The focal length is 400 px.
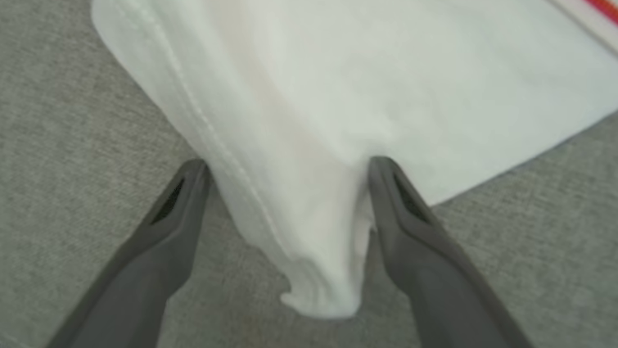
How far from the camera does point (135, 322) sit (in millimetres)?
67

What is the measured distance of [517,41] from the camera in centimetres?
9.2

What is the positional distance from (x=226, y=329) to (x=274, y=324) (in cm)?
1.2

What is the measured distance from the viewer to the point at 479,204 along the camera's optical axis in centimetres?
9.7

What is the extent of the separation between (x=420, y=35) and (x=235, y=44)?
4.3 cm

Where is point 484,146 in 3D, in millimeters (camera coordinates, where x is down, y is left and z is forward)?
(-6, -39, 95)

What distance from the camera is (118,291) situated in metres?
0.068

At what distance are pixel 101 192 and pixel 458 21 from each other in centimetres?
9.8

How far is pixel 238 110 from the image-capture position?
93mm

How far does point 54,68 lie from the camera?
0.336 ft

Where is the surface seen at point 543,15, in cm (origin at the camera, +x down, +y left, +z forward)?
(-3.5, -5.2, 9.1)

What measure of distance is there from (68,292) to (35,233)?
0.061ft

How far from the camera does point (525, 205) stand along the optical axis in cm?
9.6

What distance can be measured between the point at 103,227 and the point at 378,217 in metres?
0.071

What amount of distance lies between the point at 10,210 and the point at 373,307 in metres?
0.101

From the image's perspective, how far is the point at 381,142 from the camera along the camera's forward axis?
98mm

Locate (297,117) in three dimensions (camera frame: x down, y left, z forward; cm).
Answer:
(-1.4, 0.3, 9.7)

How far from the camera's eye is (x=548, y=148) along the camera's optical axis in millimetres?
94
